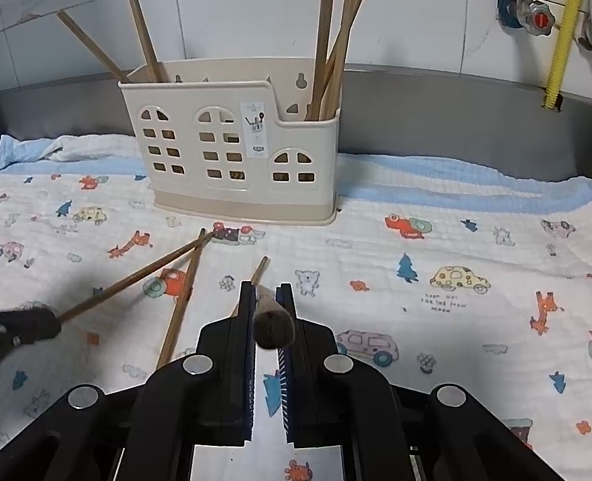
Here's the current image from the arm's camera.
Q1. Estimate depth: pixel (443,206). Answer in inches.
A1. It's about 14.3 inches away.

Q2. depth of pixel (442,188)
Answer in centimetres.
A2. 38.7 centimetres, roughly.

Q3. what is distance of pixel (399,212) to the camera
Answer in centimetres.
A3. 36.0 centimetres from the camera.

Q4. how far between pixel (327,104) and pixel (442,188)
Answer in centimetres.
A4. About 18.0 centimetres apart.

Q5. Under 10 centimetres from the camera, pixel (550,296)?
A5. no

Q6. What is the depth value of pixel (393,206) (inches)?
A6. Looks like 14.4 inches.

